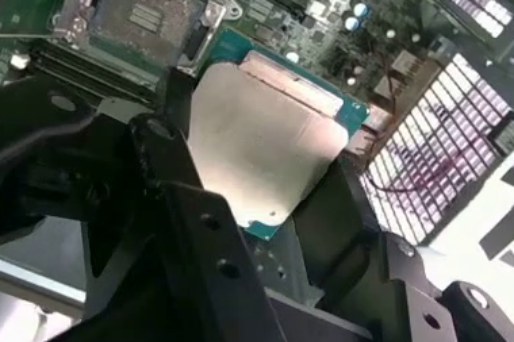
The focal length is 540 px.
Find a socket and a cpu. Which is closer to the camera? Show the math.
Socket: pixel (137, 11), depth ≈ 32.7 cm
Cpu: pixel (261, 133), depth ≈ 14.3 cm
Compare the depths: 14.3 < 32.7
Closer to the camera: cpu
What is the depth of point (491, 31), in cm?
23.9
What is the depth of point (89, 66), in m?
0.348
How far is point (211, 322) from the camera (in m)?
0.068
